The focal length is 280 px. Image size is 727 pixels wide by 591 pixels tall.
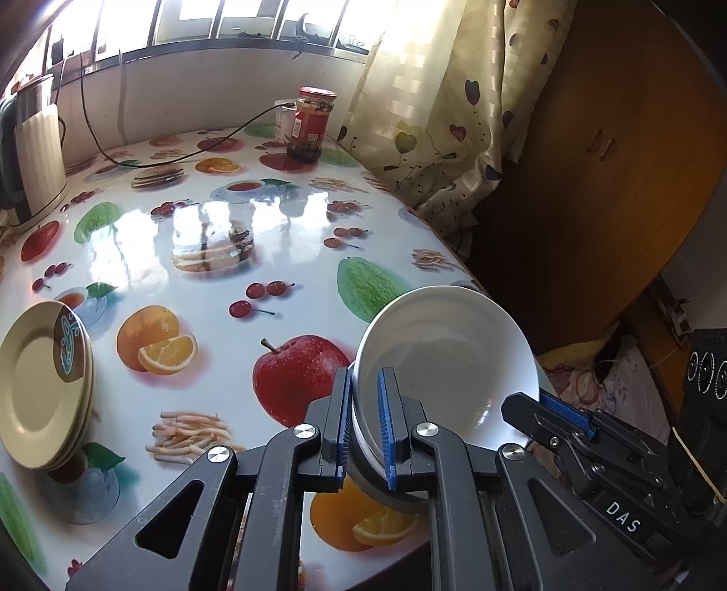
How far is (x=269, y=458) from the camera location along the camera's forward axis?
0.066m

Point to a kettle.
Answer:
(32, 155)

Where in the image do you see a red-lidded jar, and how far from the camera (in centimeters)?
(311, 125), 39.7 centimeters

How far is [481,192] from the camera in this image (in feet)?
1.936

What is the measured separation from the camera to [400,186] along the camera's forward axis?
1.962ft

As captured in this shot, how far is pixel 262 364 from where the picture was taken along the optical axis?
211mm

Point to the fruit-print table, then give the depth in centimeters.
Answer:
[218, 214], 30.3 centimeters

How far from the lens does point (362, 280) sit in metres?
0.303

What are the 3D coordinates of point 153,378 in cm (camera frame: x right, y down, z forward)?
(-16.4, 5.8, 17.0)

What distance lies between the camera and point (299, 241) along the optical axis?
0.312 metres

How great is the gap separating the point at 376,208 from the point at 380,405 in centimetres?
35.6

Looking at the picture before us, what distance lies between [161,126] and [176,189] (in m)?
0.292

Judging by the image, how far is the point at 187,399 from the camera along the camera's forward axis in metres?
0.172

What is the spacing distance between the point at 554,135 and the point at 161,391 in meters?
1.139

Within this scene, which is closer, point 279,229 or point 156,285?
point 156,285

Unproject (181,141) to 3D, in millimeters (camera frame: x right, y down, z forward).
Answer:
(-372, -338, 413)

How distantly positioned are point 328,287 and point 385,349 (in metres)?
0.150

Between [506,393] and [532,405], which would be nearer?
[532,405]

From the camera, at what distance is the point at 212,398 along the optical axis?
0.180 m

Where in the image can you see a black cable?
(182,157)

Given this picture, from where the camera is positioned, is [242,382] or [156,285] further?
[156,285]

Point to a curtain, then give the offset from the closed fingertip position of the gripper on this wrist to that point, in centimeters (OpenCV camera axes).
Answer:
(455, 114), offset (23.6, -51.6, 42.6)
